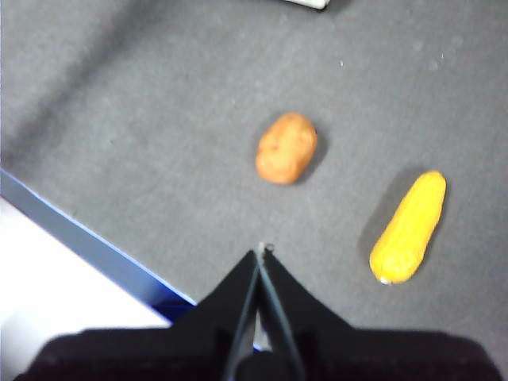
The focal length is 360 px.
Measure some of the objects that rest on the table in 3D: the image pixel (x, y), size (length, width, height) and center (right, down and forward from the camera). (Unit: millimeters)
1. brown potato: [285, 150], [84, 57, 56], [41, -42, 428] mm

